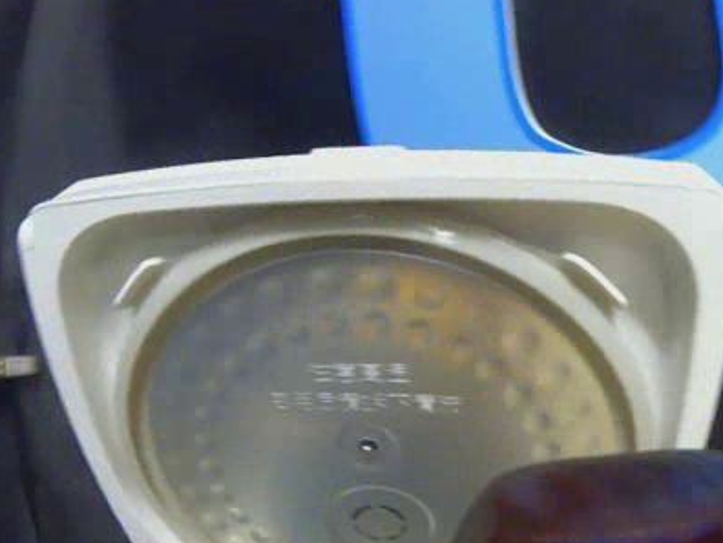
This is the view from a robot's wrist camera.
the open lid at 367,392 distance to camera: 17.8 centimeters.
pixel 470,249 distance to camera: 14.9 centimeters.
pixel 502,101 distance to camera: 26.2 centimeters.
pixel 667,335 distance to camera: 15.1 centimeters.
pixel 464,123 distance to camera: 27.6 centimeters.
